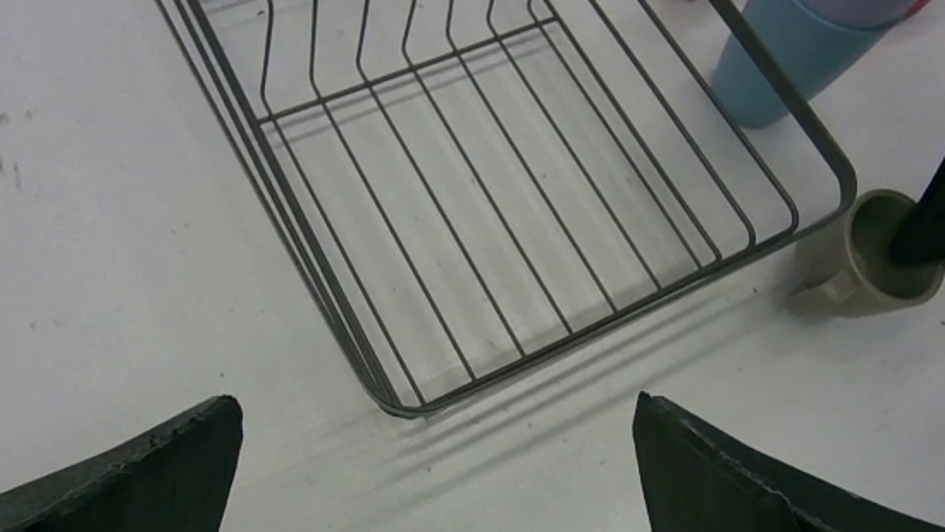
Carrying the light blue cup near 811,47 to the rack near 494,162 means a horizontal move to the left in the frame.
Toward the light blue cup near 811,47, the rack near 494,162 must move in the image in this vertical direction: up.
